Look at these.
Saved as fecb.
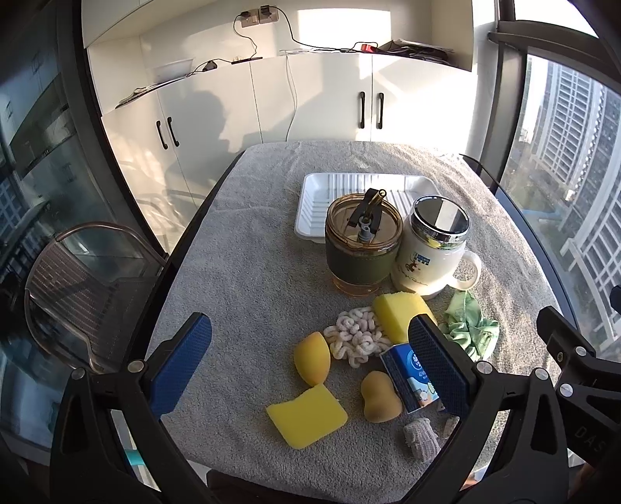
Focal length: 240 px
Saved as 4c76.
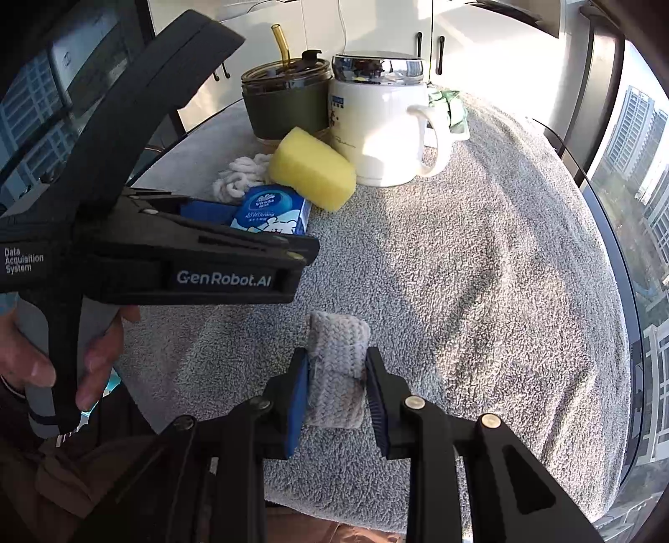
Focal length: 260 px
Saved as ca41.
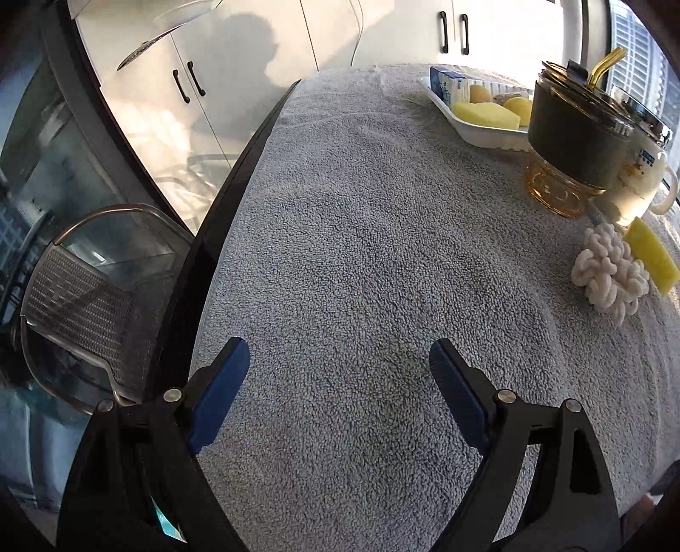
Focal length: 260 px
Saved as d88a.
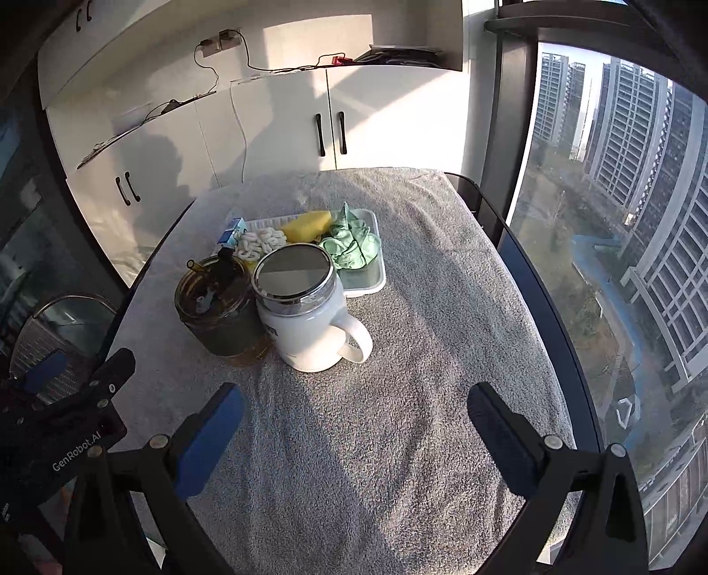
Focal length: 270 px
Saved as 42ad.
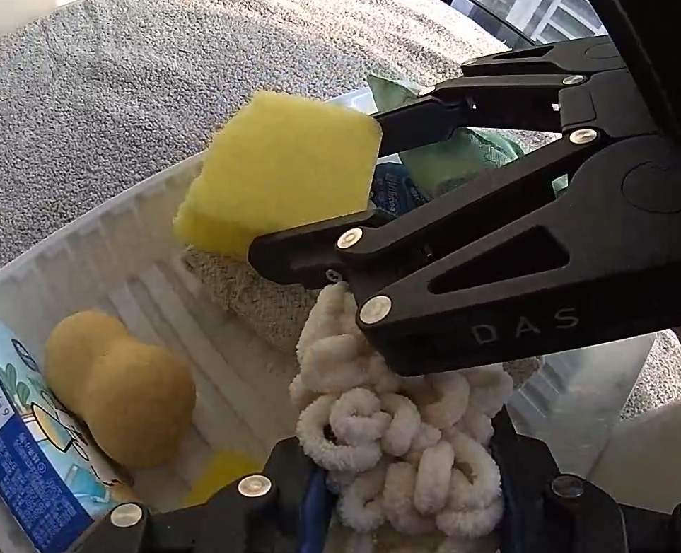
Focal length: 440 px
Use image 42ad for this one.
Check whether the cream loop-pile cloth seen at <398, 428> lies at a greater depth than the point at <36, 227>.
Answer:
no
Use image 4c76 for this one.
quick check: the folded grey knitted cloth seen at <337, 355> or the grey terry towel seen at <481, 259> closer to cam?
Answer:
folded grey knitted cloth
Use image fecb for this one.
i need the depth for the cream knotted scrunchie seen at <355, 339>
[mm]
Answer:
239
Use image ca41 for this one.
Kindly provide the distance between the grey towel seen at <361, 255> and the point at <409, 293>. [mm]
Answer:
40
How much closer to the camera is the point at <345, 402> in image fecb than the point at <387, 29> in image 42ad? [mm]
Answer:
99
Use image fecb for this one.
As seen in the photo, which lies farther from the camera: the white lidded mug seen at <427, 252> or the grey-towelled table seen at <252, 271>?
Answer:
grey-towelled table
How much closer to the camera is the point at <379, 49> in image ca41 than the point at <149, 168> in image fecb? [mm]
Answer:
378
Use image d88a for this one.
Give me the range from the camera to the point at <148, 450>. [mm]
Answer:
57
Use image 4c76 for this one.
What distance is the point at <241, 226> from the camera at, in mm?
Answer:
166
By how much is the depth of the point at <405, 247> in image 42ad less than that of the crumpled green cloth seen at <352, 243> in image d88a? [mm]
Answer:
251
